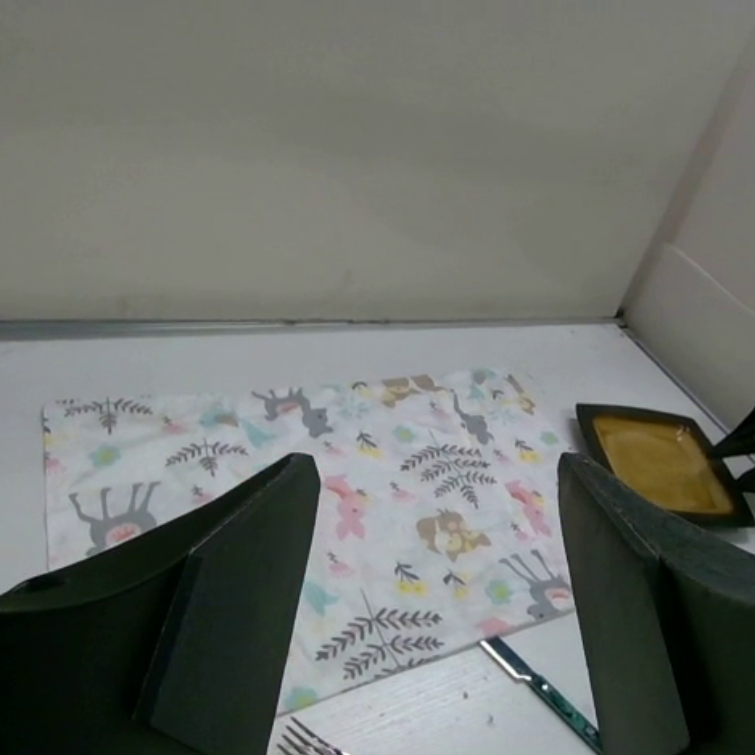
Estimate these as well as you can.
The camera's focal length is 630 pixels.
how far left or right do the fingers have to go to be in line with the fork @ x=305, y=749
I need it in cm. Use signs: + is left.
10.1
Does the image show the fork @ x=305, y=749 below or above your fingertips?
below
